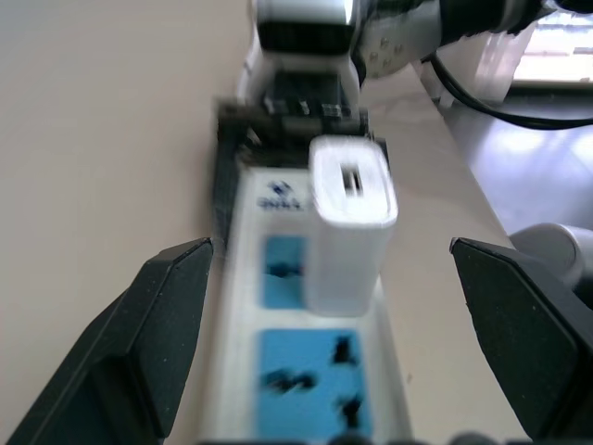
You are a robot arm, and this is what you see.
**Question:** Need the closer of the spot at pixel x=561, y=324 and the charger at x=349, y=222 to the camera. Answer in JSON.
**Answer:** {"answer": "spot at pixel x=561, y=324"}

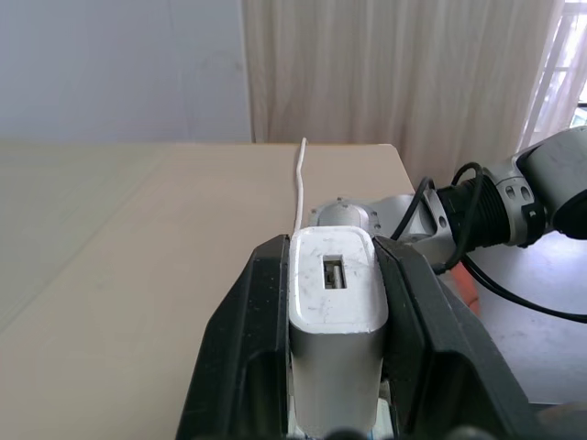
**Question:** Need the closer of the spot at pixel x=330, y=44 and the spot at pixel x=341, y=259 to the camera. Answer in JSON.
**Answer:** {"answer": "spot at pixel x=341, y=259"}

